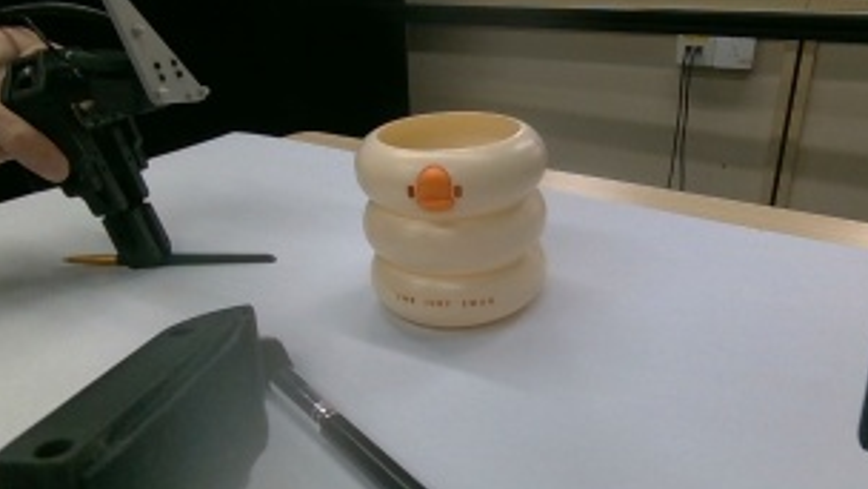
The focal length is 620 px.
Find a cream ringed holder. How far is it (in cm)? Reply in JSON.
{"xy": [446, 210], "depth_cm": 29.8}
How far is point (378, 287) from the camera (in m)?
0.353
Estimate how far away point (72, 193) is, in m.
0.373
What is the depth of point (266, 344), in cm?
30.9
